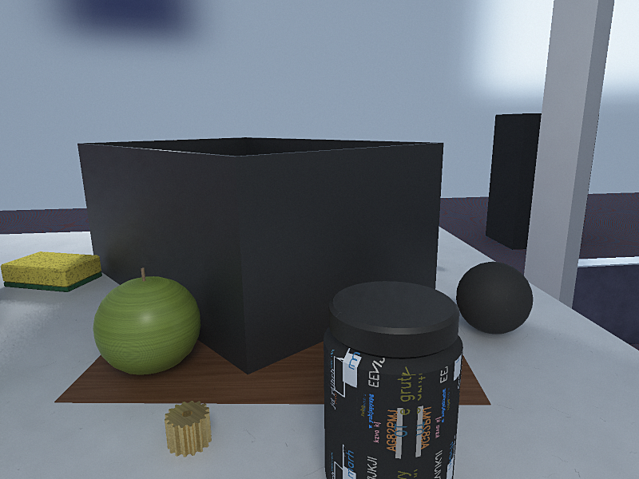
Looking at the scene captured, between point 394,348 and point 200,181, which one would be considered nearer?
point 394,348

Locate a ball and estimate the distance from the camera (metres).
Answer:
(494, 298), 0.387 metres

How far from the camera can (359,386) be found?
20.5 cm

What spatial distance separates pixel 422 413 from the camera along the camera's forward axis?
20.3 centimetres

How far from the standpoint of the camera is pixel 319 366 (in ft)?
1.199

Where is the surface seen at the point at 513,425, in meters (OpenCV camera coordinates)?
(0.127, 0.122, 0.294)

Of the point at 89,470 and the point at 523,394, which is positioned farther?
the point at 523,394

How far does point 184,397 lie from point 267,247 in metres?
0.124

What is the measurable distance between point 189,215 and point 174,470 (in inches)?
7.78

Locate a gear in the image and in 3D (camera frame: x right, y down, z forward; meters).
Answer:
[188,428], at (-0.078, 0.112, 0.267)

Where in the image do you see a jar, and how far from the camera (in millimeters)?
(391, 382), 198 millimeters

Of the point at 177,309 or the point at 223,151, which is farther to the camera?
the point at 223,151

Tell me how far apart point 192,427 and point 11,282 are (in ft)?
1.392

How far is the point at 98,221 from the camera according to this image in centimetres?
57.7

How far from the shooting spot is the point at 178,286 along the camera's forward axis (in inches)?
14.12

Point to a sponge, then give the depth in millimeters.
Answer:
[51,271], 534 millimeters

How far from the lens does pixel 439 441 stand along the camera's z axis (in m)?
0.212

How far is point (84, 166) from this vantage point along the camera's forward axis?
58.0cm

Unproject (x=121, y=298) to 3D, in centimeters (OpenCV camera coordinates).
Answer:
(-14.6, 4.4, 33.2)

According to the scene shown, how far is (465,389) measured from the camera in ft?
1.088

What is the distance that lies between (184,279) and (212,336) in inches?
2.37
